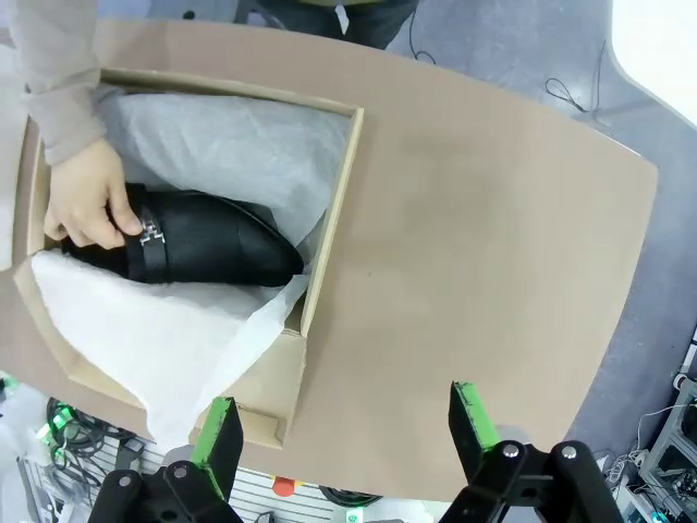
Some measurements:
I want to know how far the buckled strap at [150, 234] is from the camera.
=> about 0.35 m
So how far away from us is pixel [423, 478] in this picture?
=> about 0.55 m
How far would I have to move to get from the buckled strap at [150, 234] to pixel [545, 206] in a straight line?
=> about 0.45 m
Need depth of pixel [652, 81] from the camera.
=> about 0.40 m
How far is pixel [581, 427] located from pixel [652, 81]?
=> about 1.60 m
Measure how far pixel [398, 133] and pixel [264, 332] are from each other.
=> about 0.26 m
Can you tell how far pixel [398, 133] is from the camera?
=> about 0.43 m
